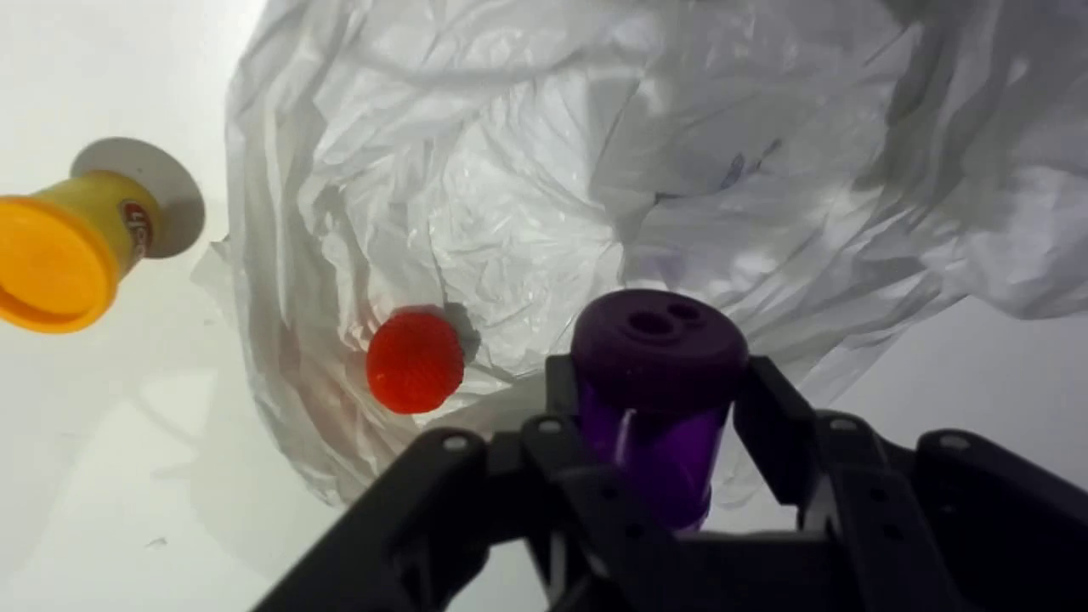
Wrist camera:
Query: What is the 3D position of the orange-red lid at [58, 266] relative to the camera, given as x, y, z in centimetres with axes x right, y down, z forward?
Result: (-17.1, -1.5, 21.8)
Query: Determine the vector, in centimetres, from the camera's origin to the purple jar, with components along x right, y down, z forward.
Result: (2.7, 1.0, 15.1)
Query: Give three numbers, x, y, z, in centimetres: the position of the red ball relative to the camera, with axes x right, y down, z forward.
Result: (-5.7, 2.1, 26.5)
